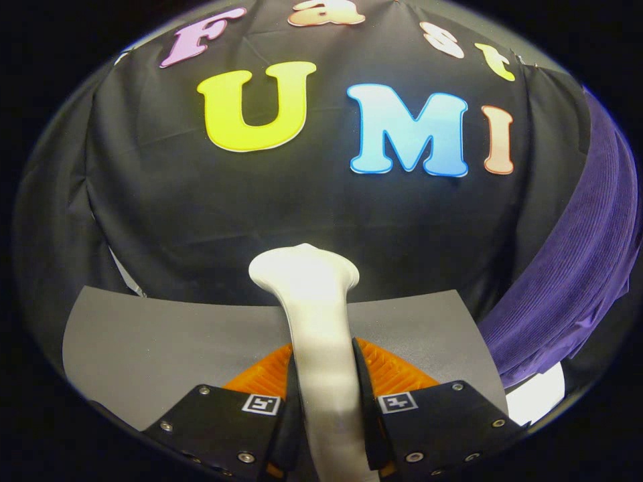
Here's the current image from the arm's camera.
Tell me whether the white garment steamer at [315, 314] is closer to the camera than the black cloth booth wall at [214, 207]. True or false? true
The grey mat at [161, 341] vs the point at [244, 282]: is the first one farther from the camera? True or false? false
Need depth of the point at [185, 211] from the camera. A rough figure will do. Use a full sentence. In this image, the depth of the point at [185, 211] is roughly 540 mm.
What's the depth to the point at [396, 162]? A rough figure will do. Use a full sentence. The range from the camera to the point at [396, 162] is 544 mm.
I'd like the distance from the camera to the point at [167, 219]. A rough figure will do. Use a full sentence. The z-distance from the camera to the point at [167, 219] is 530 mm.
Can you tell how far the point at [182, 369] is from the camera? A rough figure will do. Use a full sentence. Measured from the camera, the point at [182, 369] is 126 mm away.
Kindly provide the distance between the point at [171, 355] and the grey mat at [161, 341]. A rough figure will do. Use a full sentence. The grey mat at [161, 341] lies at a distance from the point at [171, 355] of about 21 mm.
